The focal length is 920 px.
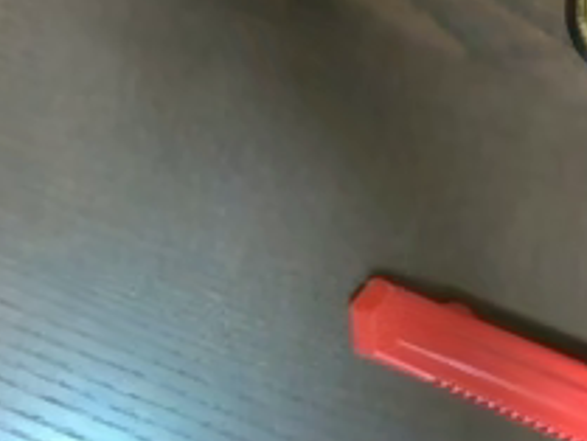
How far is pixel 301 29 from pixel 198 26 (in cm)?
3.3

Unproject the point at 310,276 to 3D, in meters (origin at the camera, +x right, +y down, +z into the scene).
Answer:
(0.005, 0.018, 0.292)

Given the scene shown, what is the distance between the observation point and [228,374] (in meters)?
0.29

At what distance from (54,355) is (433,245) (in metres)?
0.13

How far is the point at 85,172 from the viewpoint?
11.21 inches

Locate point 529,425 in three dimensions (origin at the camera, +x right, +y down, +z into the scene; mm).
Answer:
(76, 66, 299)

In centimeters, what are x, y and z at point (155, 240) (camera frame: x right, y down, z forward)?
(-4.4, 0.6, 28.7)

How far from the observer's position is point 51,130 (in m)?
0.28

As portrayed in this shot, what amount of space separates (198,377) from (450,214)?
96mm

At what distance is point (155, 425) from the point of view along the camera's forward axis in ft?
0.94

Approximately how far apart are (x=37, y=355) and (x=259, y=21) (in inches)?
4.99

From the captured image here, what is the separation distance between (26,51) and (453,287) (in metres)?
0.15

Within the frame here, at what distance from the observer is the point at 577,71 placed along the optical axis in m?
0.30

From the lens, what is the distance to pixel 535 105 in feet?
0.98

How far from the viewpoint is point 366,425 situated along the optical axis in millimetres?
294

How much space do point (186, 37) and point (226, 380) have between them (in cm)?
10.9

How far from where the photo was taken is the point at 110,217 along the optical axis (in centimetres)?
28.5

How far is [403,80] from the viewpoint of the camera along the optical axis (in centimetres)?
29.4
